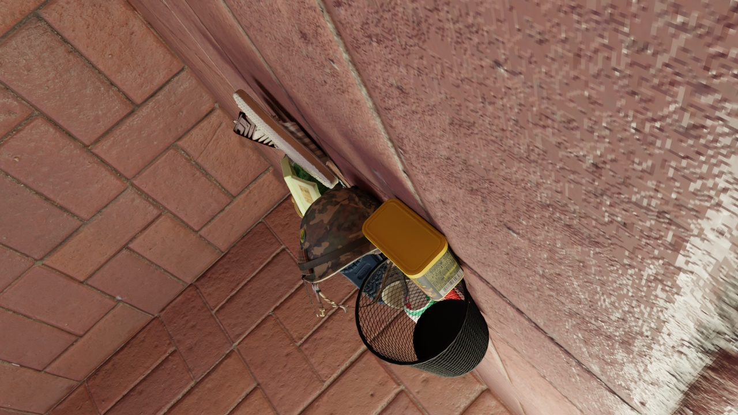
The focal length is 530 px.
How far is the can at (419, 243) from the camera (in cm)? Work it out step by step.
Edge pixels: (376, 209), (456, 285)
True size ≈ 16.1 cm
Size in the image = √((456 − 376)² + (285 − 209)²) = 110 px
Depth = focal length × true size / size in the image = 530 × 16.1 / 110 = 77.6 cm
